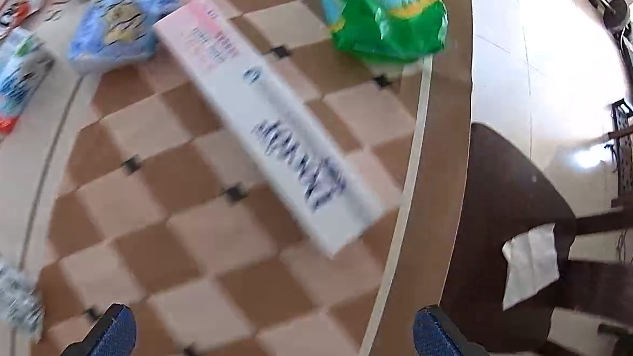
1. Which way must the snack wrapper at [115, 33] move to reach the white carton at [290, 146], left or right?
Right
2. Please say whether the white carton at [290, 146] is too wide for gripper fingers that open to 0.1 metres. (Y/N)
N
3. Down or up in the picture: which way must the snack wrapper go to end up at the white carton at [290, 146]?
Down
